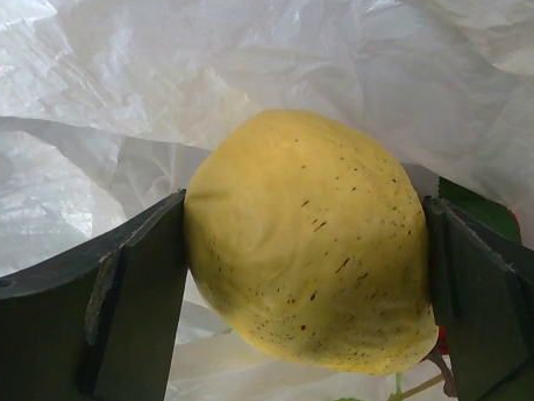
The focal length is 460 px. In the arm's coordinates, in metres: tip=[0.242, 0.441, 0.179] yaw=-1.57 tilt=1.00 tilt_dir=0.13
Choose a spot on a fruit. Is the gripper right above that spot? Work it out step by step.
Fruit: at (308, 238)
Where the gripper would land: (313, 211)
Offset right in the picture: about 0.007 m
Offset up in the picture: about -0.006 m
Picture right, in the arm's axes = (cos(yaw), sin(yaw)) = (cos(-1.57), sin(-1.57)) = (0.001, -1.000)
Picture up, in the arm's axes = (-sin(yaw), cos(yaw)) = (1.000, 0.001)
Move = offset right * picture right + offset up * picture up = 0.007 * (0.001, -1.000) + (-0.006) * (1.000, 0.001) = (-0.006, -0.007) m
New position = tip + move = (0.242, 0.441) + (-0.006, -0.007) = (0.236, 0.434) m
Distance to move = sqrt((-0.006)^2 + (-0.007)^2) = 0.009 m
Lined up (within 0.02 m)? 0.009 < 0.02, so yes
